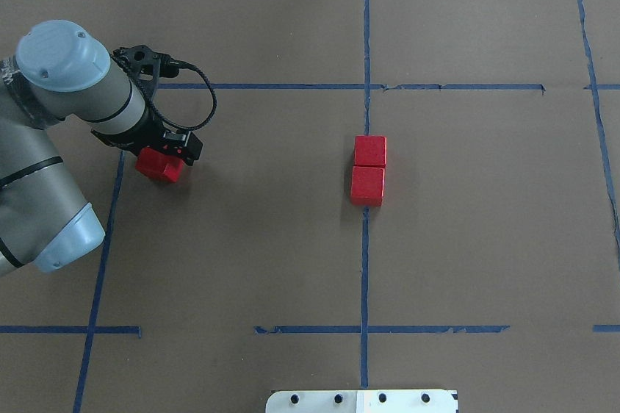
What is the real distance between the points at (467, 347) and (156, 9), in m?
0.79
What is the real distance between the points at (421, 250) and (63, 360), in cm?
54.0
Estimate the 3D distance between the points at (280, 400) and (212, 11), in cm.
66.8
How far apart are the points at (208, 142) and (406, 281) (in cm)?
39.6
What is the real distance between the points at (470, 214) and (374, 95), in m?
0.26
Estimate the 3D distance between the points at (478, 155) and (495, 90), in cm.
12.4
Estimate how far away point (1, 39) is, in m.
0.93
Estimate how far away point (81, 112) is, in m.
0.59
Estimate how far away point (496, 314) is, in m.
0.77
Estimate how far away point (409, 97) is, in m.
0.89
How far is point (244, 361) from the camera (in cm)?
73.8
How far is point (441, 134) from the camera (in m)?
0.87
